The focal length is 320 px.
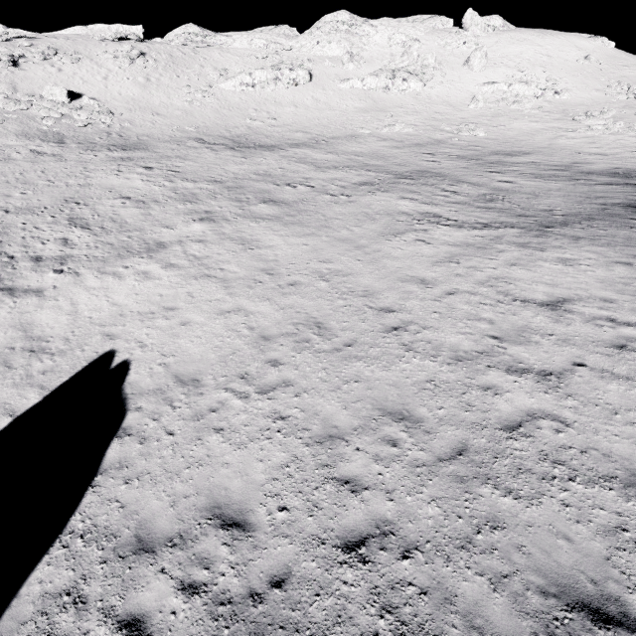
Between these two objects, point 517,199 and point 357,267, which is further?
point 517,199

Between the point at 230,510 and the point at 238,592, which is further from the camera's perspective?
the point at 230,510

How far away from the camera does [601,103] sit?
123ft

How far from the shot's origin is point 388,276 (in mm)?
12398

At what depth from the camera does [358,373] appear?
345 inches

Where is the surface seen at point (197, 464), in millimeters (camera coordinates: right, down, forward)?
(-2716, 3297, 7152)

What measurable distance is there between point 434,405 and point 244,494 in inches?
186

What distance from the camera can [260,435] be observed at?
7.55 m

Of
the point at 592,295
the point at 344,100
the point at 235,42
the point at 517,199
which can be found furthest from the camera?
the point at 235,42

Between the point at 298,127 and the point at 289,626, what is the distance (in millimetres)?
41061

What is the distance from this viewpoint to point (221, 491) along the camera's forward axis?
21.8ft

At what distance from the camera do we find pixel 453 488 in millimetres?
6141

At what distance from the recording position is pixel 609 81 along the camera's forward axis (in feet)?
133

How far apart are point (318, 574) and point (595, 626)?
3939 millimetres

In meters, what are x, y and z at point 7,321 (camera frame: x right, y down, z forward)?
(-11.07, 0.12, 11.34)

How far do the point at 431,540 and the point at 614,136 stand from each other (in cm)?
4427

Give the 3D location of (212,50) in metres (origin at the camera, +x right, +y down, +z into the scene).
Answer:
(-15.80, -39.98, 47.47)

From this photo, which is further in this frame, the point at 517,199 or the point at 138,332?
the point at 517,199

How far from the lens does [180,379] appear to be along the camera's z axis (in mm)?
9258

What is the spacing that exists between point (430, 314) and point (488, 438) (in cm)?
440

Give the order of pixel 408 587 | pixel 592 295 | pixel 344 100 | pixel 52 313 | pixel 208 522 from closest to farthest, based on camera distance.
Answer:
pixel 408 587
pixel 208 522
pixel 592 295
pixel 52 313
pixel 344 100

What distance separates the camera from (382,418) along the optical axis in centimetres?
757

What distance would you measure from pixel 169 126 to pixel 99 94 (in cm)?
969
